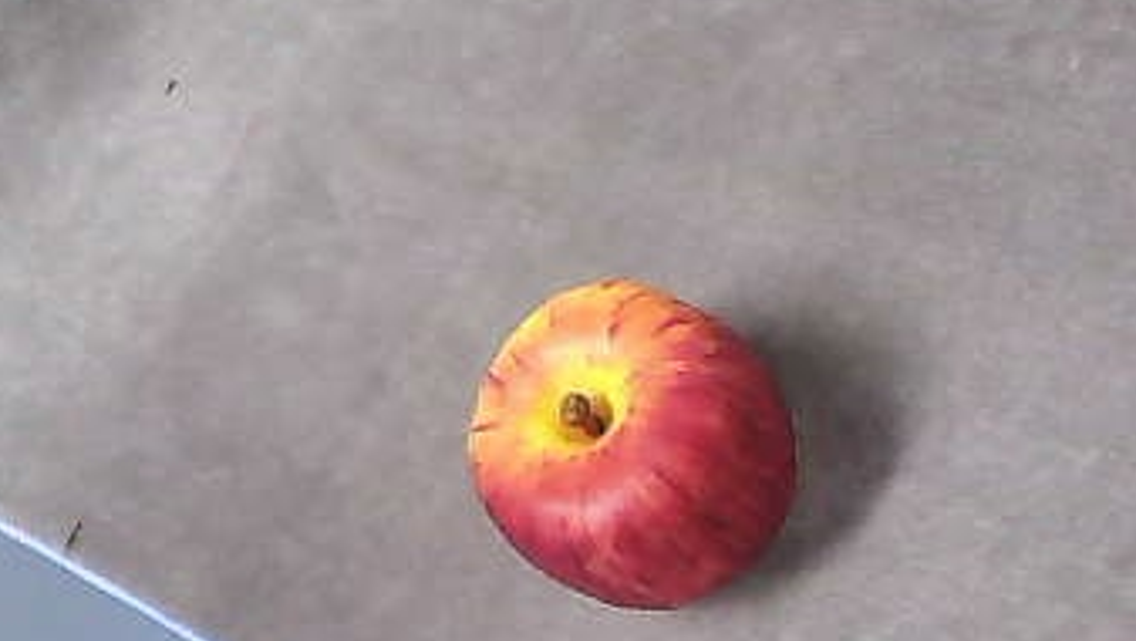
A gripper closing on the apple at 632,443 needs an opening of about 74 millimetres.
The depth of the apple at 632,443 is 320 millimetres.
